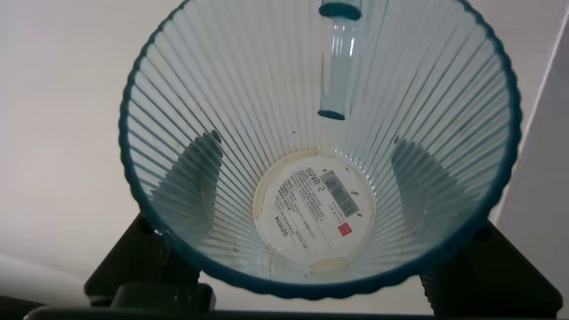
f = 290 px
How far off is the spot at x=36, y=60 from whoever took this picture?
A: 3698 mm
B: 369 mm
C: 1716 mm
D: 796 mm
B
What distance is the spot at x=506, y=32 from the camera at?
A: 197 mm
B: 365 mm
B
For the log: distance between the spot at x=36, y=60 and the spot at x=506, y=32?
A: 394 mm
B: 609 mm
B
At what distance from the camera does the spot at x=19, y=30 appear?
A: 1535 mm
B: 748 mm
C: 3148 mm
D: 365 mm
D
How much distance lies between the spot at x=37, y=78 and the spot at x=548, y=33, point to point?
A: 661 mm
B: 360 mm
A
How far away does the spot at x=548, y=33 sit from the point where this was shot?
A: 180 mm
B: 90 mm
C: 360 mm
C
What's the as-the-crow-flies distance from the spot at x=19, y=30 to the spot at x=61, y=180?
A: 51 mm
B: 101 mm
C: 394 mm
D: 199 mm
D
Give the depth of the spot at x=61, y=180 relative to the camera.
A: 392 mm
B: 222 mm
A
